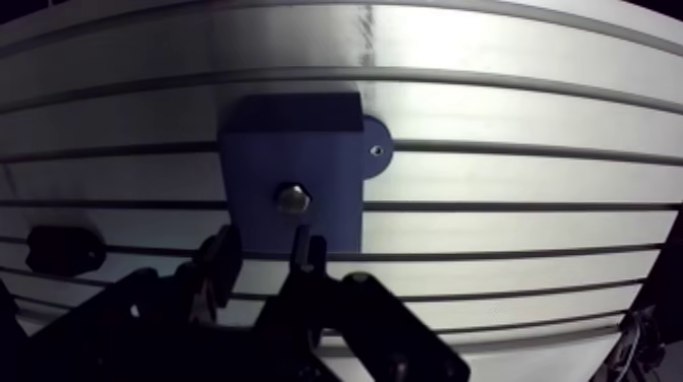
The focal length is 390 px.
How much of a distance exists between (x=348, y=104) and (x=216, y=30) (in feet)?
0.322

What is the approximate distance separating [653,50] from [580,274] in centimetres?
22.3

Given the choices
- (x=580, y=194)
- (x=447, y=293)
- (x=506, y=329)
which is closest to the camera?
(x=580, y=194)

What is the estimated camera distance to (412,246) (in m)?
0.310

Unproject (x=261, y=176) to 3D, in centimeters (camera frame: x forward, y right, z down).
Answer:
(20.0, -3.9, -1.3)

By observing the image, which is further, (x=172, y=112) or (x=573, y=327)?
(x=573, y=327)

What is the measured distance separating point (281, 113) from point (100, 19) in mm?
159

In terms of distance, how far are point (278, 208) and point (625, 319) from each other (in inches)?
17.57

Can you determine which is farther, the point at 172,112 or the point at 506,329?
the point at 506,329

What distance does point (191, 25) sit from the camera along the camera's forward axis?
0.221 metres

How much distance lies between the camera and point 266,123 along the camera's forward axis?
20.0 centimetres

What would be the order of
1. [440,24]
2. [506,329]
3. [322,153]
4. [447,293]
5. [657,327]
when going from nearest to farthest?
[322,153]
[440,24]
[447,293]
[506,329]
[657,327]

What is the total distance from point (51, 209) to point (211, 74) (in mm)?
221

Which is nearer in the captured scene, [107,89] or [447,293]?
[107,89]

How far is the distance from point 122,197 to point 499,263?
1.082ft

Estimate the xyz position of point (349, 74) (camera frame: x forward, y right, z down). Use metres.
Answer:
(0.243, 0.008, -0.082)

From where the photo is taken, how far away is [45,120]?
0.253m

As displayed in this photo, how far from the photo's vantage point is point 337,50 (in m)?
0.230

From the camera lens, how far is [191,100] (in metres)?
0.249

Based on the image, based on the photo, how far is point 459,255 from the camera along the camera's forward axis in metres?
0.318

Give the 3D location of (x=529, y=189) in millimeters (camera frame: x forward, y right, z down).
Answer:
(279, 150, -9)

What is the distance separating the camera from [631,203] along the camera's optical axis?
0.286 meters

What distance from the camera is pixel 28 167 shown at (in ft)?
0.908
